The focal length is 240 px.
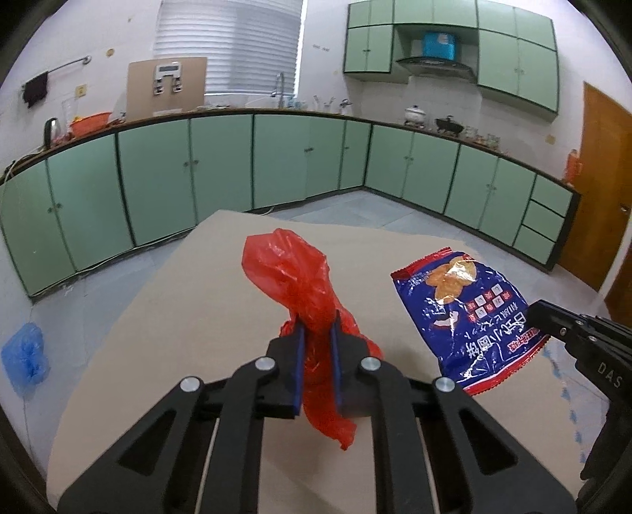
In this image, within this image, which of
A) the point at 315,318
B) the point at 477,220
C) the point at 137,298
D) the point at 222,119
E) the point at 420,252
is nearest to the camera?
the point at 315,318

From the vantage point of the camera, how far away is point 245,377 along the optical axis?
0.214ft

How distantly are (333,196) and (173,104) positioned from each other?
5.425ft

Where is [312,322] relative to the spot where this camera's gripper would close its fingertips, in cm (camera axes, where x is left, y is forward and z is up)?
(0.3, -3.0, 0.8)

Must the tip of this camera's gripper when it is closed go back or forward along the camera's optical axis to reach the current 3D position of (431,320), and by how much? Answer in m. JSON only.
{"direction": "forward", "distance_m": 0.032}

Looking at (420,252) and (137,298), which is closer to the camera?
(137,298)

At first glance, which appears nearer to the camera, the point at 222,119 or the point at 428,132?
the point at 222,119

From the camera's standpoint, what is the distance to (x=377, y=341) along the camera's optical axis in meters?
0.247

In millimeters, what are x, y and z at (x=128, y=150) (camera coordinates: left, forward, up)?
(1006, 893, 577)

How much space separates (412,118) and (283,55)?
4.729 ft

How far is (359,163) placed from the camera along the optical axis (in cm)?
235.7

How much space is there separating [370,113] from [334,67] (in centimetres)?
79.6

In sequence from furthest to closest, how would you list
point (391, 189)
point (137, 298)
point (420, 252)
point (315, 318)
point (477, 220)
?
1. point (391, 189)
2. point (477, 220)
3. point (420, 252)
4. point (137, 298)
5. point (315, 318)

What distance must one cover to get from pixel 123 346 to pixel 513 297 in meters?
0.384

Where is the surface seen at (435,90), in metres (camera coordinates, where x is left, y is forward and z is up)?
(-1.298, 1.991, 1.887)

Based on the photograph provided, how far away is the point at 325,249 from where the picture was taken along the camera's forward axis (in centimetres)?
40.2

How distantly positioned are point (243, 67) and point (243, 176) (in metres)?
1.092

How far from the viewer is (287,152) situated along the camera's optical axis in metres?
1.660

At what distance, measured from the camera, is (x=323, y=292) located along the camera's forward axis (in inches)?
4.13

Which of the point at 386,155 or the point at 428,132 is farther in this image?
the point at 386,155

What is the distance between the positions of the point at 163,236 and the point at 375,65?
8.529ft

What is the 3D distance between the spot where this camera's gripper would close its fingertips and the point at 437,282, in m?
0.112

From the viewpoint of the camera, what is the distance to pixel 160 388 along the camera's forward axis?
0.169 metres

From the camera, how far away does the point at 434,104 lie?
207.7 centimetres

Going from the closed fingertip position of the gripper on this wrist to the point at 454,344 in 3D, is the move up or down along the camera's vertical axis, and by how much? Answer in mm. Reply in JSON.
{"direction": "down", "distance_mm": 24}

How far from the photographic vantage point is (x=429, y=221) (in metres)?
2.012

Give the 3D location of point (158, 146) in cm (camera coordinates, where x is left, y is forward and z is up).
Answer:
(88.1, 101.2, 62.5)
